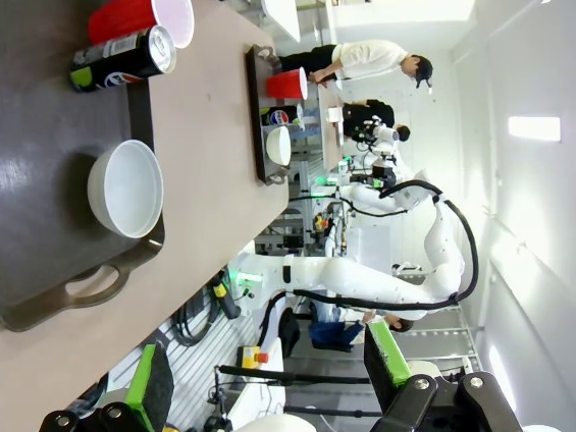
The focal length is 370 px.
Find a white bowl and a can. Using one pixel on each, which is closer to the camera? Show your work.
White bowl: pixel (125, 182), depth: about 47.1 cm
Can: pixel (142, 55), depth: about 34.6 cm
Depths: 34.6 < 47.1
Answer: can
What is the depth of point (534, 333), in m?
2.34
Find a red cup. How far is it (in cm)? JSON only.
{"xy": [142, 2], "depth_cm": 37.2}
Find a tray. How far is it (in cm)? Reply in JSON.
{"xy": [36, 135], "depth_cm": 34.8}
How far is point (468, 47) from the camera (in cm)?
389.2
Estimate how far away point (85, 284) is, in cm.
41.8
